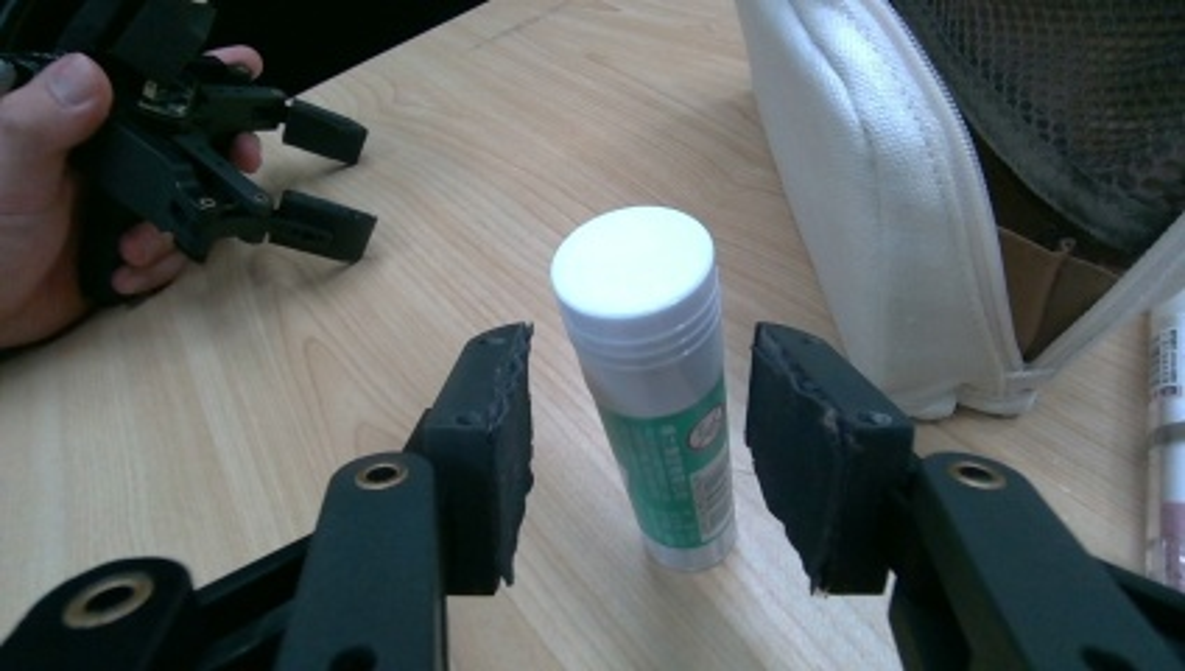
1. Someone faces the lens and wants the pen @ x=1166, y=420. Starting from the pouch @ x=878, y=211, which way should they reach, their left or right?
left
2. From the camera's view, which of right or left makes the statement 'the pen @ x=1166, y=420 lies to the ___ of the pouch @ x=878, y=211' untrue?
left
3. First claim: the glue stick @ x=644, y=406 is closer to the camera than the pen @ x=1166, y=420. Second claim: the pen @ x=1166, y=420 is closer to the camera than the glue stick @ x=644, y=406. Which should be rejected, the second claim or the first claim?
the second claim
4. Suppose scene points in front of the lens get negative z values. Which object's z is the maximum of the two, the pen @ x=1166, y=420 or the glue stick @ x=644, y=406?
the glue stick
